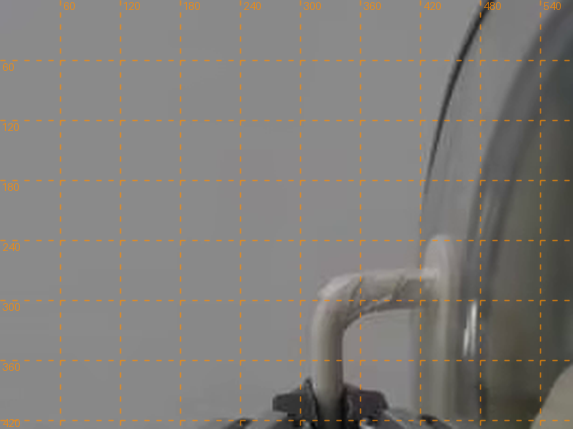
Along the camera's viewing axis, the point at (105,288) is 49.7 cm out.
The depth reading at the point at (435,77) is 52.2 cm.
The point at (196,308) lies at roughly 49.7 cm from the camera.
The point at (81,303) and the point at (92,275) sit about 2.4 cm from each other.
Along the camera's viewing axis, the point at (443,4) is 52.9 cm out.
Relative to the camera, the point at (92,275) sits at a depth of 49.8 cm.
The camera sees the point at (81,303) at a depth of 49.5 cm.
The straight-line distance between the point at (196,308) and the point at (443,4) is 32.8 cm.
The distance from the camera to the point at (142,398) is 48.7 cm.
